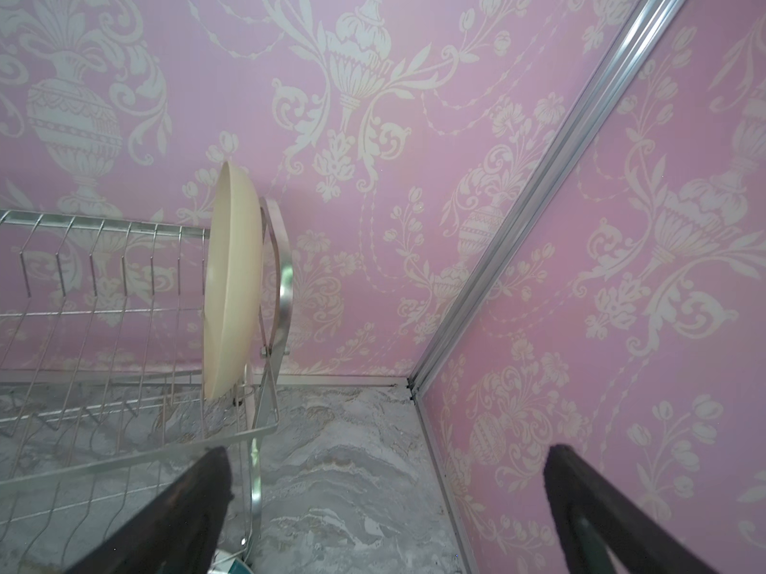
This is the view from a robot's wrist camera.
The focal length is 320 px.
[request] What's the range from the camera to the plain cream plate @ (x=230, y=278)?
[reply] 8.2in
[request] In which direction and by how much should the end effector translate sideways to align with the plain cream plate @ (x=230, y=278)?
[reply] left by 3.9in
